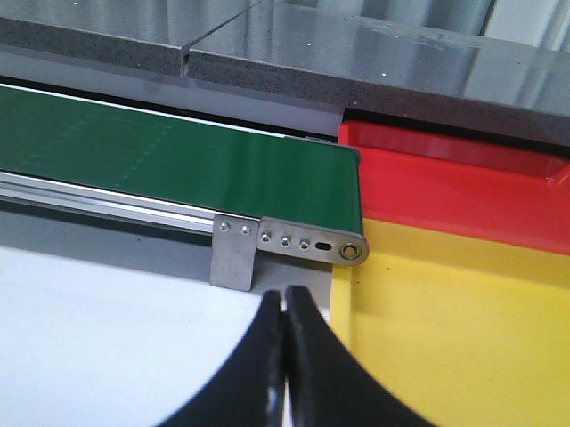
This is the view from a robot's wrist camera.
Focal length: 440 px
Measured along the approach axis, the fingertips are short of the yellow tray located at <464, 338> by 7.2 inches.
With respect to the fingers, the yellow tray located at <464, 338> is located on the right.
For pointing at the yellow tray located at <464, 338>, the required shift in the wrist image is down.
